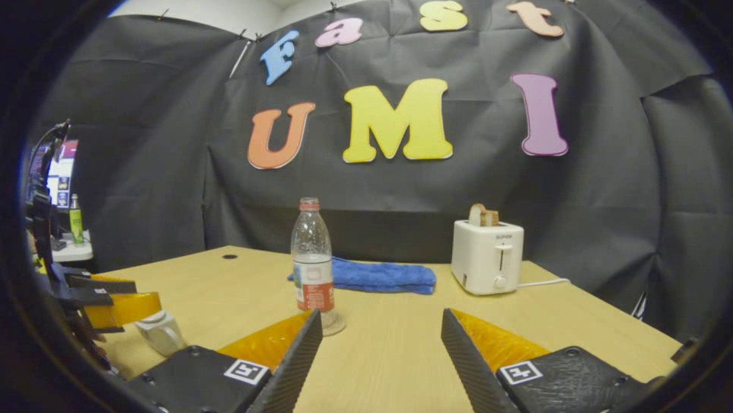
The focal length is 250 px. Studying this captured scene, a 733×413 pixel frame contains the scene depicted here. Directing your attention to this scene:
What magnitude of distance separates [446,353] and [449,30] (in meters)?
1.162

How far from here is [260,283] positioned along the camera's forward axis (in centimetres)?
53.8

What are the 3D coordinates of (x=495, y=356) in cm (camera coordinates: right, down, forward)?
(5.5, 7.6, 7.7)

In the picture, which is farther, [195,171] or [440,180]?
[195,171]

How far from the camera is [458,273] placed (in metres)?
0.542

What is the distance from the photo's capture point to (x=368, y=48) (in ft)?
2.760

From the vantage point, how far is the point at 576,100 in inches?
18.57

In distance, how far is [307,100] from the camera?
92.6 centimetres

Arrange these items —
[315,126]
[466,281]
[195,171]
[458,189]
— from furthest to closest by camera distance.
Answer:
[195,171] > [315,126] > [458,189] > [466,281]

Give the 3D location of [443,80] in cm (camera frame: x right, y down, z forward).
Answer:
(25.0, -48.3, 68.9)

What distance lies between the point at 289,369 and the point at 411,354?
0.259 meters

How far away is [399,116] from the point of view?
744mm

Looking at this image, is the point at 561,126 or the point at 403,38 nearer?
the point at 561,126

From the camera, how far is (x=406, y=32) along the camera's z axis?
783 mm

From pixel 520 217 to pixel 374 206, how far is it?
443 millimetres

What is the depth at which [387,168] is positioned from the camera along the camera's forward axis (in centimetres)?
75.2

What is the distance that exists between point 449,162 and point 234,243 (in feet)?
3.160

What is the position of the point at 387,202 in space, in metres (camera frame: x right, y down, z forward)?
(0.065, -0.014, 0.741)

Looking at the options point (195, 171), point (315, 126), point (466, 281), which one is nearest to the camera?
point (466, 281)

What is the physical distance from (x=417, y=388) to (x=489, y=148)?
25.74 inches

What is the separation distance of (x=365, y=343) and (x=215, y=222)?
3.401 feet

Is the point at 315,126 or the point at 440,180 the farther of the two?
the point at 315,126

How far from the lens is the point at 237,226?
98.8 cm
